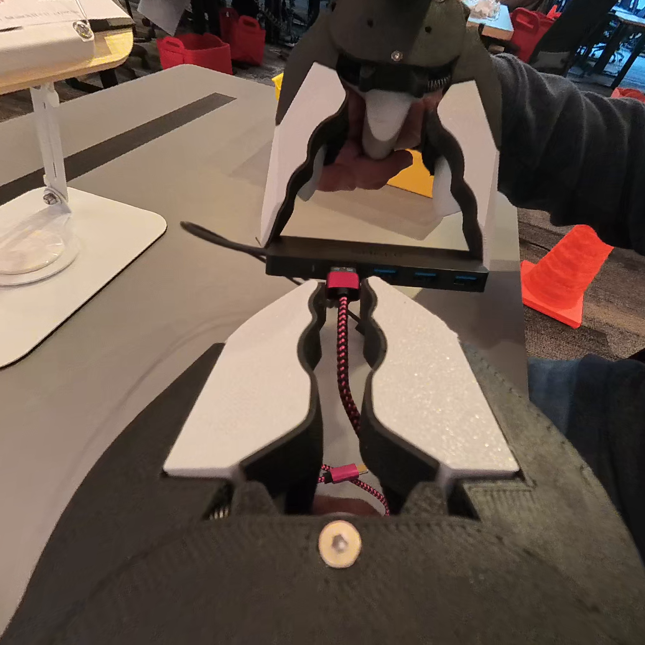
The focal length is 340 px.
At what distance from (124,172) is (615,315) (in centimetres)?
186.5

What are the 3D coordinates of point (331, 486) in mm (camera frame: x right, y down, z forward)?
(7, 115, 241)

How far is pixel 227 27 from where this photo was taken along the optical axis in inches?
111.12

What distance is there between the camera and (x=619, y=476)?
247mm

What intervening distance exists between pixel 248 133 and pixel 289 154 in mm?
483

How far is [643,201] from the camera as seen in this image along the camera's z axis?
28.7cm

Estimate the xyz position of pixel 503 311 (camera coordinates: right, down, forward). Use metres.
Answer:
(0.206, -0.013, 0.370)

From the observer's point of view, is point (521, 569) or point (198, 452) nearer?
point (521, 569)

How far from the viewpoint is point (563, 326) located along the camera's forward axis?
1360mm

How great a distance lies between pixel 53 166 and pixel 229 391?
1.310 ft

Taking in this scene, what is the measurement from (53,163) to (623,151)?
530mm

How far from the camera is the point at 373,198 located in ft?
1.612

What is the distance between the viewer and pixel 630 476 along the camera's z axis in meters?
0.239

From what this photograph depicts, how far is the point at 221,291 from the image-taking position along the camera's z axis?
0.343 meters

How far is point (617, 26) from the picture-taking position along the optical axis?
4.106 m

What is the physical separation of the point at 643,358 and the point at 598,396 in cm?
56.8

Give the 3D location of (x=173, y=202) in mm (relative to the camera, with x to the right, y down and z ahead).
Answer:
(-186, -152, 429)

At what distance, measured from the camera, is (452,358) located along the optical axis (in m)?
0.086

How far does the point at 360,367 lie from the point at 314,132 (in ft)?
0.640
